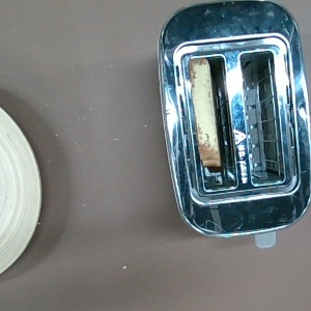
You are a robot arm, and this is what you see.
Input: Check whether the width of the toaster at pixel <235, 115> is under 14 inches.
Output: Yes.
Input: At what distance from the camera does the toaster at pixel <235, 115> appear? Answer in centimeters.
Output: 42.3 centimeters.
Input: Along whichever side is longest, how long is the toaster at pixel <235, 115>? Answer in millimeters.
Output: 245 millimeters.
